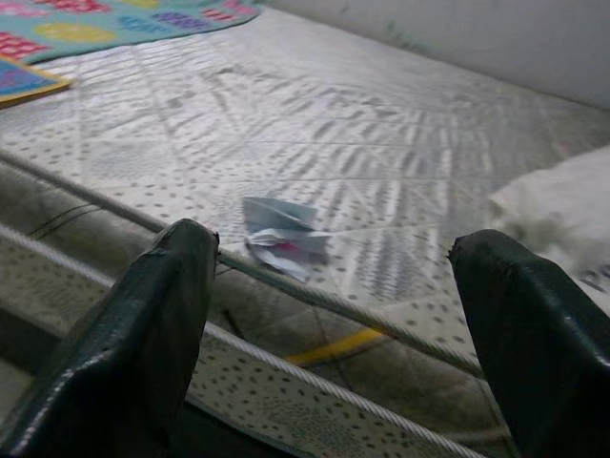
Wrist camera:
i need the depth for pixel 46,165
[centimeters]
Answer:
Depth: 39.5 cm.
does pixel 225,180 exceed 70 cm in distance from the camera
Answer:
no
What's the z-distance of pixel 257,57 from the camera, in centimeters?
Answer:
It's roughly 89.4 cm from the lens.
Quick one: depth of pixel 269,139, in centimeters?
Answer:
Approximately 55.0 cm.
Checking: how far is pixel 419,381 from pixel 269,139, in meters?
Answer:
Straight line: 0.373 m.
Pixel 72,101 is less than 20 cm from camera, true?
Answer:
no
